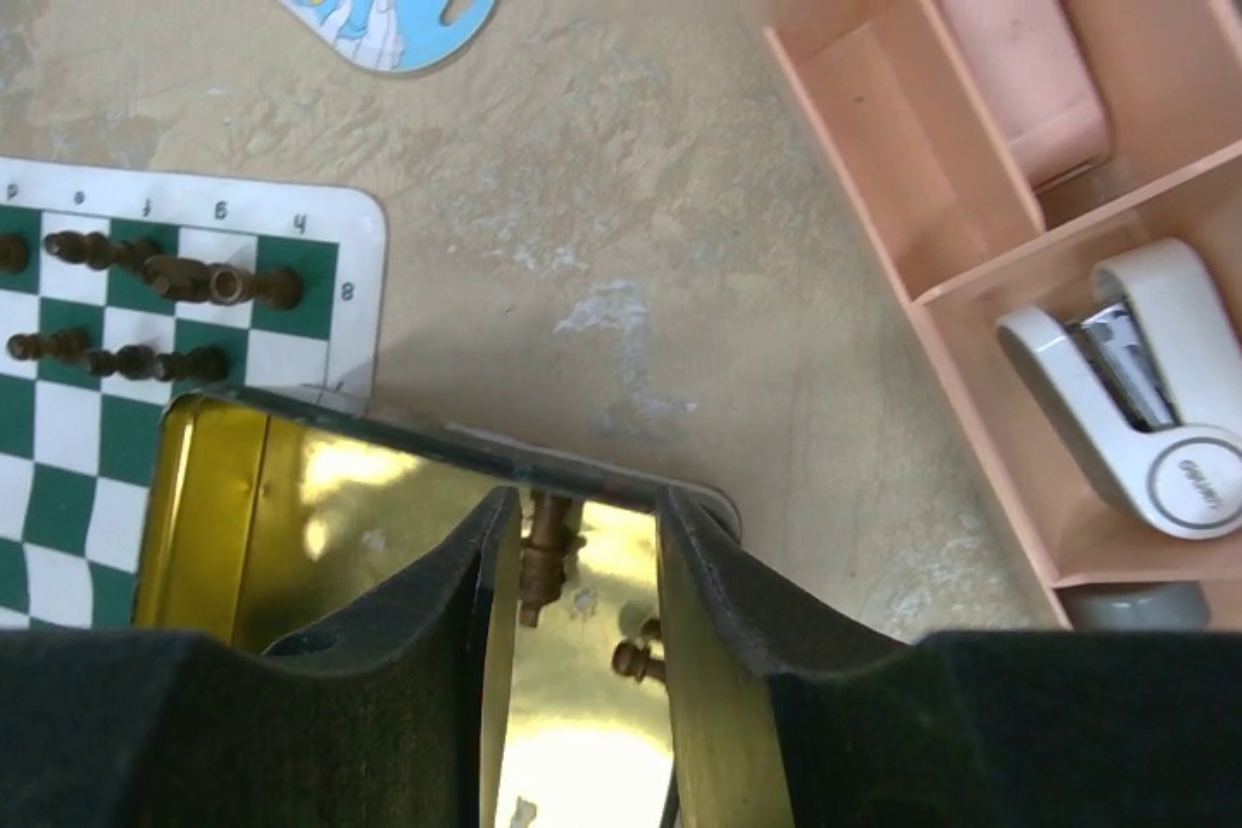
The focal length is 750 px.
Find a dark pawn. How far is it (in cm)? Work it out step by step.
Location: (197, 366)
Edges: (156, 364), (226, 364)
Size in pixels = 226 - 156 = 70 px
Real size ~ 2.5 cm
Distance = focal length * real size / size in pixels = 750 * 2.5 / 70 = 26.8 cm
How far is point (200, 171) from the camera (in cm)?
29.5
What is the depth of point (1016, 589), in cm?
22.8
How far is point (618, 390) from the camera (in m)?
0.257
